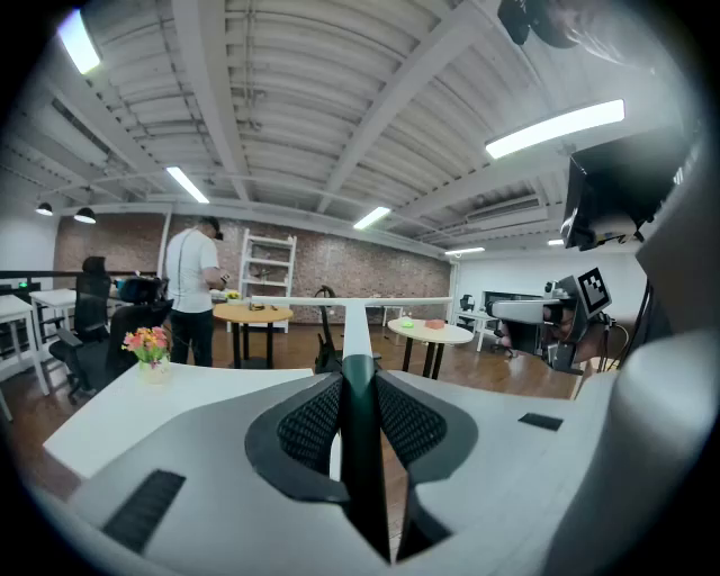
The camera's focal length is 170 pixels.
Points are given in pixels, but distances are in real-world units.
Point [501, 370] and point [500, 272] sit about 4.05m from each other.
Comparing how far point [456, 200] and point [500, 272] are from the camera, the farther is point [500, 272].
From the look of it, point [393, 278] is 5.16m from the camera.
The range from the camera to point [458, 218] is 3.83m.
Seen from the camera, point [501, 370] lies at a depth of 2.24m.
From where the picture was taken, point [287, 246] is about 3.58m away.
The camera's distance to point [307, 235] comes out to 3.97m.
